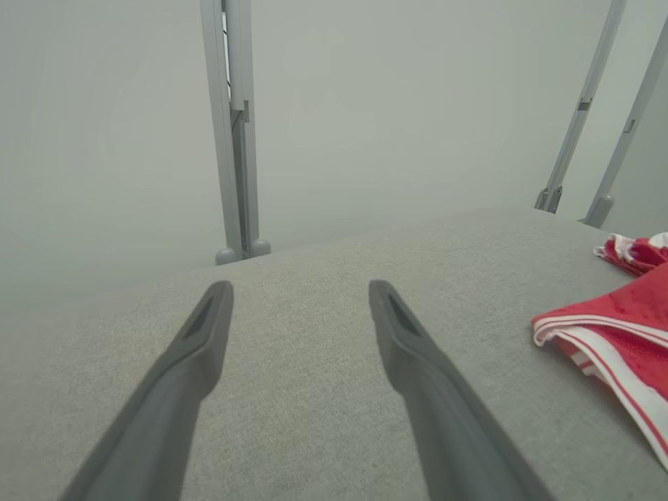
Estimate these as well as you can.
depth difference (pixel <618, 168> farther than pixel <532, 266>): 699 mm
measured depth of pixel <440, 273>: 358 mm
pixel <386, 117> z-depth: 716 mm
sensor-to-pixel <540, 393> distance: 228 mm
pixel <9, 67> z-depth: 384 mm
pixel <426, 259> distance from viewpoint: 384 mm
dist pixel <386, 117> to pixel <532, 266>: 451 mm
